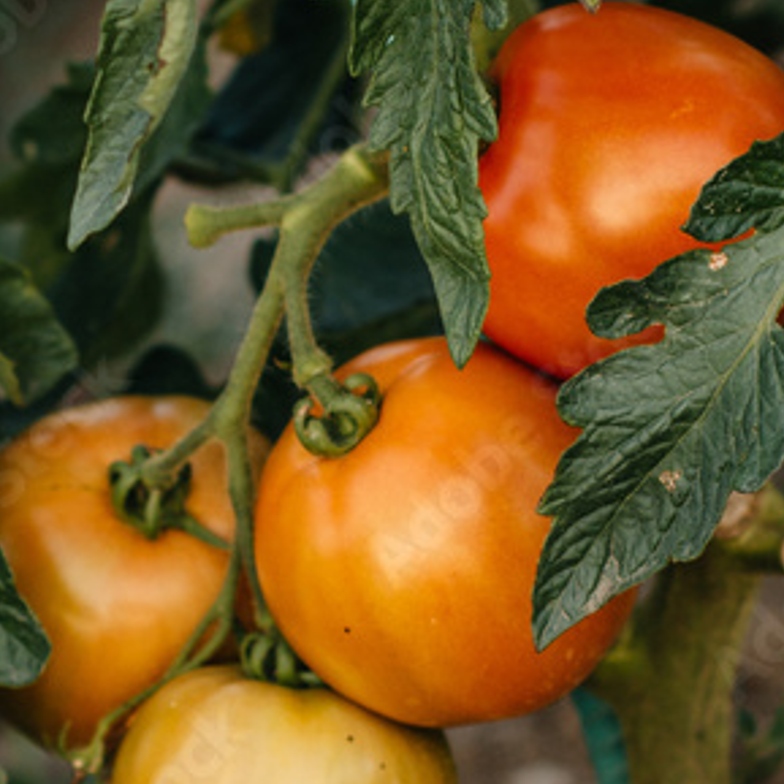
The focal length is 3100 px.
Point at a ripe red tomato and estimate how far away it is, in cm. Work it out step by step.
Position in the image: (427, 543)
Endpoints: (421, 340), (432, 728)
Apparent span = √((432 - 421)² + (728 - 340)²) = 388 px
Physical span ≈ 7.0 cm
Distance = focal length · physical span / apparent span = 3100 · 7.0 / 388 = 55.9 cm
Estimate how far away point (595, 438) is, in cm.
50.7
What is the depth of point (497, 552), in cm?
55.6
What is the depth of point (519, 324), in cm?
56.1
